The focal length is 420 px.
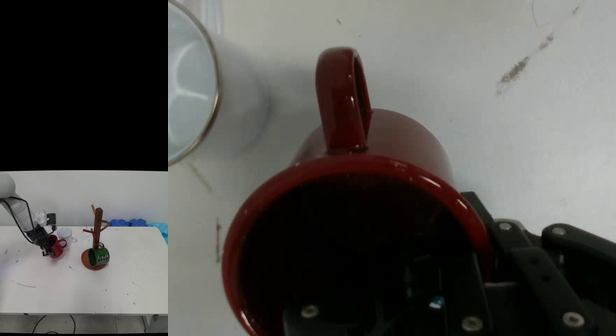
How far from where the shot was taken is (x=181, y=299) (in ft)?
0.942

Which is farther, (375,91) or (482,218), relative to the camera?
(375,91)

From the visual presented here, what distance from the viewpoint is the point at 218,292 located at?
0.936ft

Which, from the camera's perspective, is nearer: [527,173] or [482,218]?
[482,218]

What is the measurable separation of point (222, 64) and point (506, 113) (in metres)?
0.166

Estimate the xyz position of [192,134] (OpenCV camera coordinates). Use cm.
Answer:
(-13.1, -2.1, 27.9)

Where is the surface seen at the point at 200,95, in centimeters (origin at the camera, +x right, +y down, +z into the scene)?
(-12.7, -4.8, 28.2)

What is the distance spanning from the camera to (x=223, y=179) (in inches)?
11.01

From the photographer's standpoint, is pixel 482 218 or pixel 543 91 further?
pixel 543 91

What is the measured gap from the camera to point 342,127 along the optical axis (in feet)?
0.453

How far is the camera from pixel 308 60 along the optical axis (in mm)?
271

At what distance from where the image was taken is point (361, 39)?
268mm

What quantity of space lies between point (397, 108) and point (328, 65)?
0.129m

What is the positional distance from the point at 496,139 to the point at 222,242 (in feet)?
0.627

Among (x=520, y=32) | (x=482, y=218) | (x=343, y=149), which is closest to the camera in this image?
(x=343, y=149)

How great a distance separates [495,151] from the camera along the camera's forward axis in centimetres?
26.9

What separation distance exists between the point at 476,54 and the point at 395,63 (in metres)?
0.051

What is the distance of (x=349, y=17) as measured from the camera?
0.267m

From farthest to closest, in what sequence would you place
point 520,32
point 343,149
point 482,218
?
1. point 520,32
2. point 482,218
3. point 343,149

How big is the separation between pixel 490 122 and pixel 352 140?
152mm

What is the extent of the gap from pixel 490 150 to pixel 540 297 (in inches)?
6.95

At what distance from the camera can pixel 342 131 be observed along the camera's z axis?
138mm

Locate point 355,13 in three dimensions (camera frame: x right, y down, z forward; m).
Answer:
(-0.023, -0.097, 0.267)
